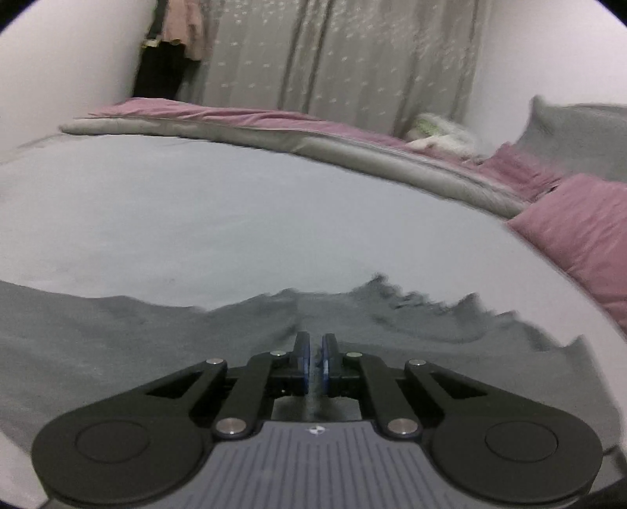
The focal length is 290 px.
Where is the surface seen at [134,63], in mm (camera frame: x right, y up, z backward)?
(-1429, 1634, -1531)

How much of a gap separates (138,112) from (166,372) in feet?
3.299

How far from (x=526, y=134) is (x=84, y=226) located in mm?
1730

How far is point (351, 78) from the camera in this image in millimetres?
1838

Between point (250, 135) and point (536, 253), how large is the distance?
84.7 centimetres

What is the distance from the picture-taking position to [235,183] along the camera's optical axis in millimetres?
471

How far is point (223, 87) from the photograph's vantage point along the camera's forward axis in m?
1.856

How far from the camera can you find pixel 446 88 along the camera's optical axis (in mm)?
1865

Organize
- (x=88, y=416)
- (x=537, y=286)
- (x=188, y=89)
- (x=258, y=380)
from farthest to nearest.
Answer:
(x=188, y=89) > (x=537, y=286) > (x=258, y=380) > (x=88, y=416)

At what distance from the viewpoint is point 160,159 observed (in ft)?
1.745

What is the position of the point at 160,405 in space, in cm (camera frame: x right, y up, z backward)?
(-4.0, -3.5, -6.2)

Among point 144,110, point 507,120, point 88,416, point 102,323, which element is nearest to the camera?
point 88,416

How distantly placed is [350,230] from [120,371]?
325 mm

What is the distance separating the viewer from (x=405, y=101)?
1936 millimetres

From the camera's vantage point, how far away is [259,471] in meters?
0.045

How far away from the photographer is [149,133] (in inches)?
30.44

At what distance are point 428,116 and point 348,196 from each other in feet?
5.748

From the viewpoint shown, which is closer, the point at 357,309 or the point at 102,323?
the point at 102,323

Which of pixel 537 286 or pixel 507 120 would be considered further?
pixel 507 120

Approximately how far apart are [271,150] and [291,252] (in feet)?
1.966

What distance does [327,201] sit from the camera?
483mm

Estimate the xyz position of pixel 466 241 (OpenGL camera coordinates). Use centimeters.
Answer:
(27.5, 5.3, -48.4)
